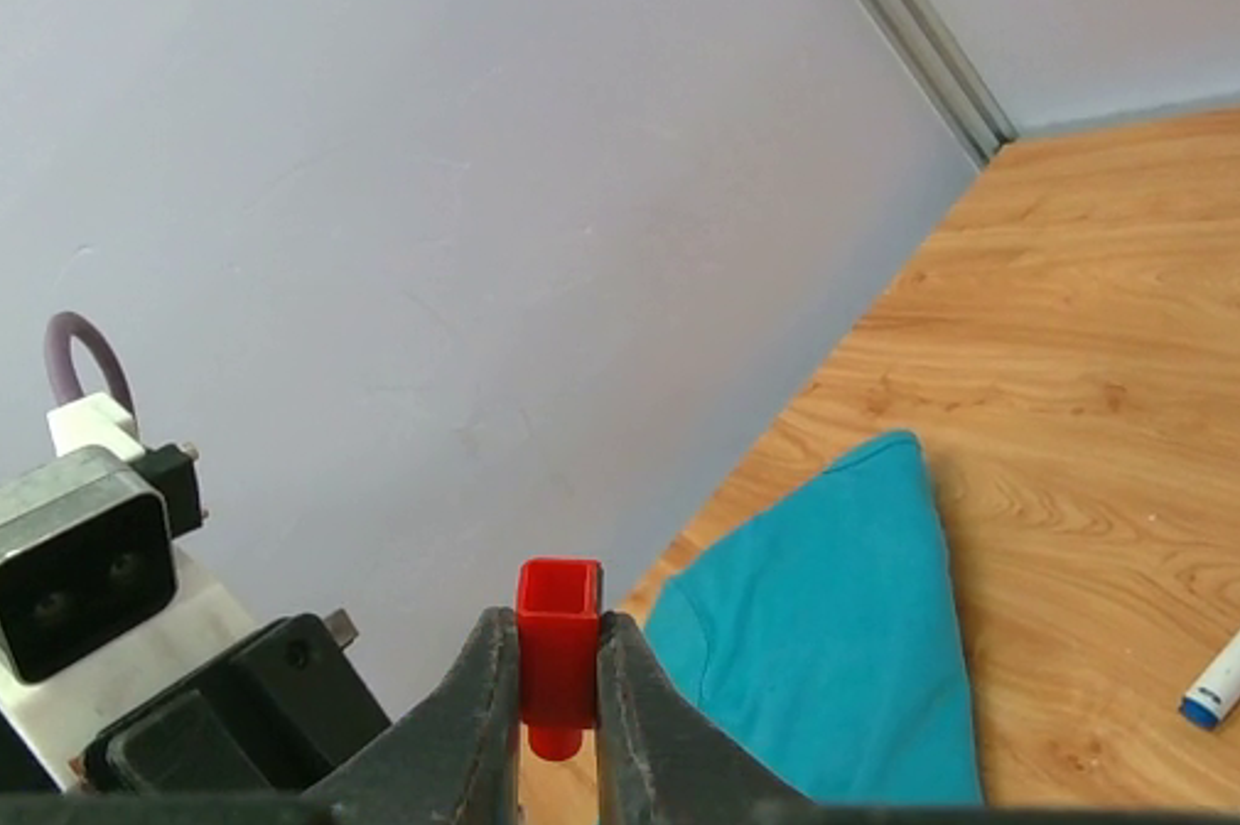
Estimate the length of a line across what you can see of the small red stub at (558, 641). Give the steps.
True span ≈ 3.2 cm
Opposite edges: (558, 558), (558, 759)
Span in the image = 759 − 558 = 201 px
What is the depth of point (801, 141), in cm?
81.5
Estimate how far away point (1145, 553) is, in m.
0.46
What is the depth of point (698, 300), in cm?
81.7
